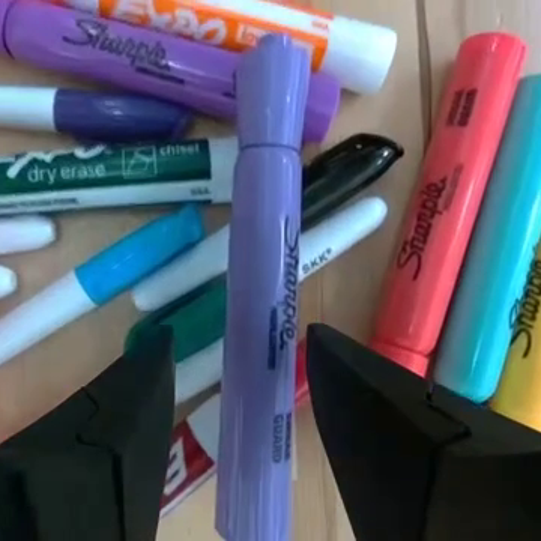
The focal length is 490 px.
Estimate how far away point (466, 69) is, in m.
0.139
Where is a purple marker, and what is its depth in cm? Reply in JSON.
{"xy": [166, 66], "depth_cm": 13.1}
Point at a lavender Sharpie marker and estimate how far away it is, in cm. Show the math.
Pixel: (253, 513)
Opposite edges: (228, 286), (296, 289)
Span in the image = sqrt((296 - 228)**2 + (289 - 286)**2) = 68 px
True span ~ 1.5 cm
Depth = focal length * true span / span in the image = 490 * 1.5 / 68 = 10.8 cm
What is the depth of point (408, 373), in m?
0.080
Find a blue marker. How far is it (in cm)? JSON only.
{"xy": [472, 347], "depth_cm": 13.3}
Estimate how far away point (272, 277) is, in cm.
10.9
